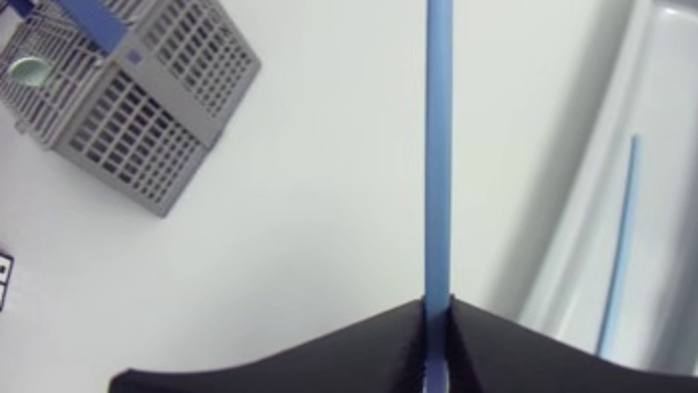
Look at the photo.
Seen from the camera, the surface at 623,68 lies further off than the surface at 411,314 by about 10.3 cm.
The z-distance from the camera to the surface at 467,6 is 30.6 cm.
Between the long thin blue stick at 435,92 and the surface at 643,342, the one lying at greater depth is the surface at 643,342.
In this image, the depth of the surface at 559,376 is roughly 5.1 cm.
